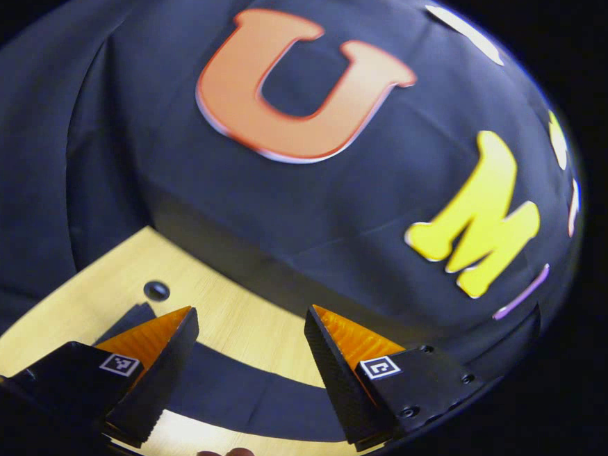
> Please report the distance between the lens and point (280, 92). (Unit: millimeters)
approx. 276 millimeters
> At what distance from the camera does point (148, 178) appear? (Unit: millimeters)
approx. 335 millimeters
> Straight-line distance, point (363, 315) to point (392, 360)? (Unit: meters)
approx. 0.433 meters
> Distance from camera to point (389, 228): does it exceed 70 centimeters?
nope
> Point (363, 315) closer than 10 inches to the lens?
nope
